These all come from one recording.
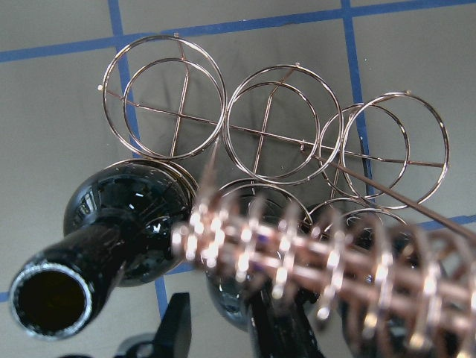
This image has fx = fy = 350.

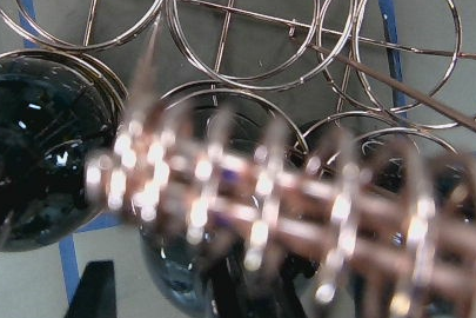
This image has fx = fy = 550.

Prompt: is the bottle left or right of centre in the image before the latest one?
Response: Left.

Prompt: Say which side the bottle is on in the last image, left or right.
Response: Left.

